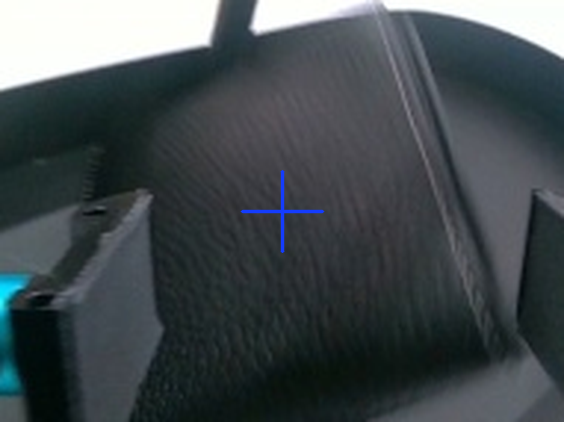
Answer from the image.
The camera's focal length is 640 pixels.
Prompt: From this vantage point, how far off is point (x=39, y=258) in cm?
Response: 17.4 cm.

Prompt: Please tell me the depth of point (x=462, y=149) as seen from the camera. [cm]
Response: 25.8 cm.

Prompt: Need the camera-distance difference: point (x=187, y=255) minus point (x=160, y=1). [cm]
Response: -13.7 cm.

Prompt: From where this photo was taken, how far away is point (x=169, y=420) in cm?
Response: 13.6 cm.

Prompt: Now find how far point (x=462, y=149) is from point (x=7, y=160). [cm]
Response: 16.9 cm.

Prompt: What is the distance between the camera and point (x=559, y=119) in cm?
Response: 26.9 cm.

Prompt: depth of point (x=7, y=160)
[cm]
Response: 18.1 cm.

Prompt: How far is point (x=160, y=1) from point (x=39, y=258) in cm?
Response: 16.2 cm.

